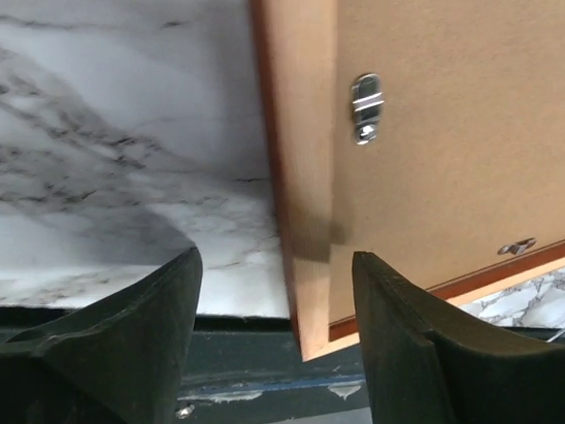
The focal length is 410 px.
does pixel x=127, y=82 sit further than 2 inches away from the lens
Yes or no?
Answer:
Yes.
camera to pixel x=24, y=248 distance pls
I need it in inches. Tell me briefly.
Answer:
The depth of pixel x=24, y=248 is 4.9 inches.
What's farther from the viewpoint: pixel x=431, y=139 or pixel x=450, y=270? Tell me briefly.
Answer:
Of pixel x=431, y=139 and pixel x=450, y=270, the one sitting further away is pixel x=450, y=270.
